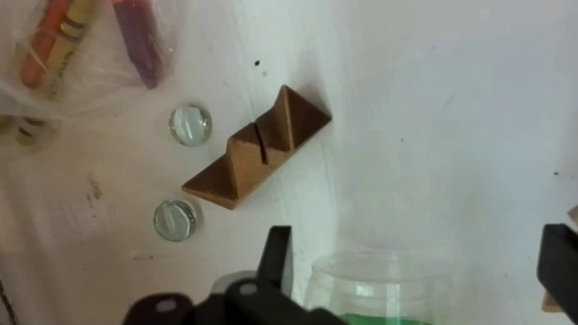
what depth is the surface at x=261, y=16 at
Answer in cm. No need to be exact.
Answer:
19 centimeters
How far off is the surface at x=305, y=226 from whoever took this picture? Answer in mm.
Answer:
202 millimeters
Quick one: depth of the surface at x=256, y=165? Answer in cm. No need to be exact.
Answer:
19 centimeters
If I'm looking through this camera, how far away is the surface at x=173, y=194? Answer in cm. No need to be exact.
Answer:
22 centimeters
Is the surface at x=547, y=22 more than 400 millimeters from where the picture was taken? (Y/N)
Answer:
N
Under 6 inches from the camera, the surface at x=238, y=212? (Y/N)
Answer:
N
